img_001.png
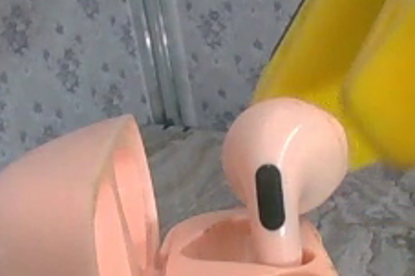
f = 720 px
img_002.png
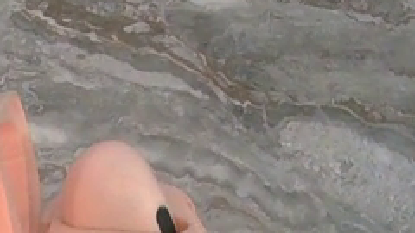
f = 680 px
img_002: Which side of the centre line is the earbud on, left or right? left
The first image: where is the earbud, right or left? right
